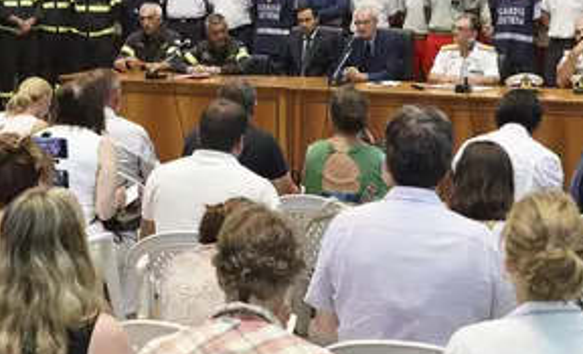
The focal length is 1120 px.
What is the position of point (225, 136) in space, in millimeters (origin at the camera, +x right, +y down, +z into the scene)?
(-248, -153, 4203)

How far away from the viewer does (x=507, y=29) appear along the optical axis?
10090 millimetres

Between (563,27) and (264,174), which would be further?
(563,27)

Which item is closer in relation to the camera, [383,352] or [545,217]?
[545,217]

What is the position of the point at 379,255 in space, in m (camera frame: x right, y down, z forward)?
(0.24, 0.21, 3.02)

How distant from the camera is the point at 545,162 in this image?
15.0ft

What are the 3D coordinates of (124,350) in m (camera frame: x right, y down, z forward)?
(-0.37, 0.38, 2.48)

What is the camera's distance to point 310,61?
28.6 ft

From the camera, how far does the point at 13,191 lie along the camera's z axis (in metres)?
3.31

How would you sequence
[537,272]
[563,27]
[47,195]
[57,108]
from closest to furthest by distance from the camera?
[537,272] < [47,195] < [57,108] < [563,27]

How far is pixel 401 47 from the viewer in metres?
8.45

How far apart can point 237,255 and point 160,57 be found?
694 cm

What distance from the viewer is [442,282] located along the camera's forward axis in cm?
297

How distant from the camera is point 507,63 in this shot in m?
10.1

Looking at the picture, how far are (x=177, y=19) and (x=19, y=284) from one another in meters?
9.18

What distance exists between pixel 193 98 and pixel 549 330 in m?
6.25

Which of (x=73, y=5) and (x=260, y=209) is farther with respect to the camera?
(x=73, y=5)

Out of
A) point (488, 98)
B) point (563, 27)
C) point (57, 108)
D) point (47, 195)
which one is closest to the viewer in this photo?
point (47, 195)

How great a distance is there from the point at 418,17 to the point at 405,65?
232cm

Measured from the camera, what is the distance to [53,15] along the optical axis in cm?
1087

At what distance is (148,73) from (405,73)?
1973 millimetres

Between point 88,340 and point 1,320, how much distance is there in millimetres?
193

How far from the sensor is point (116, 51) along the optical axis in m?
11.0
